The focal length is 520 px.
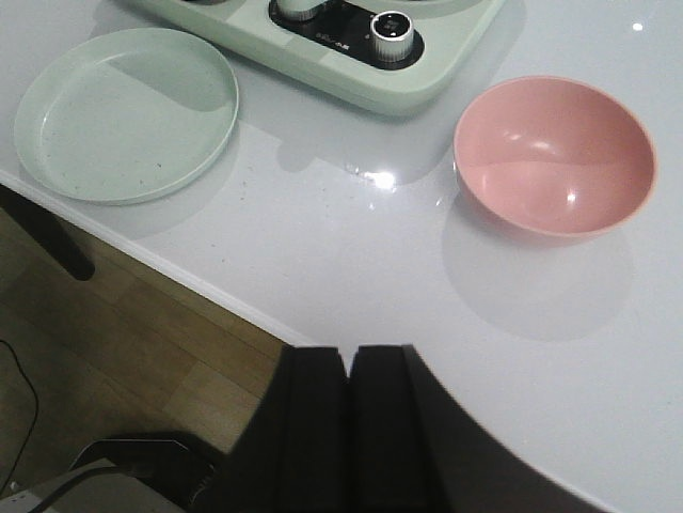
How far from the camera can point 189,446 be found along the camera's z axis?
3.530ft

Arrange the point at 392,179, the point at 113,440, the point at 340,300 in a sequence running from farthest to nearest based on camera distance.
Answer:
the point at 113,440 → the point at 392,179 → the point at 340,300

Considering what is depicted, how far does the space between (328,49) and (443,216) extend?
156 millimetres

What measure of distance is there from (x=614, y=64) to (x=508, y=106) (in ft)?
0.485

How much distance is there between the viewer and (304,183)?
16.73 inches

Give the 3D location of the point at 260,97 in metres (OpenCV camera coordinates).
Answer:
(-0.068, -0.129, 0.466)

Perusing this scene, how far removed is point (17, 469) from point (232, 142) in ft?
3.324

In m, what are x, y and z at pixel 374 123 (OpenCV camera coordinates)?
(0.031, -0.103, 0.450)

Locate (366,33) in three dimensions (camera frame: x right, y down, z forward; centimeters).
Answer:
(2.2, -16.4, 41.1)

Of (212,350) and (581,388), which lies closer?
(581,388)

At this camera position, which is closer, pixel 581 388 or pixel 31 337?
pixel 581 388

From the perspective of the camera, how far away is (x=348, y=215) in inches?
16.19

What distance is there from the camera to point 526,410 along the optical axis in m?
0.342

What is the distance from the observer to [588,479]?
32.2cm

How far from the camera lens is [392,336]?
1.204ft

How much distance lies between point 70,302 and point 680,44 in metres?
1.242

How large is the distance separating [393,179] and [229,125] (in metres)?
0.138

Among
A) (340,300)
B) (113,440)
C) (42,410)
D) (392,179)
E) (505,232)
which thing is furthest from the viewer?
(42,410)

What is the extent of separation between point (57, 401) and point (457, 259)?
3.510ft

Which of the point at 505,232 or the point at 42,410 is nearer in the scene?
the point at 505,232

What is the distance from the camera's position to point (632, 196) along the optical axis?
342 mm

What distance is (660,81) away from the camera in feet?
1.503

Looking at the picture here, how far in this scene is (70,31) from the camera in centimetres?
51.5
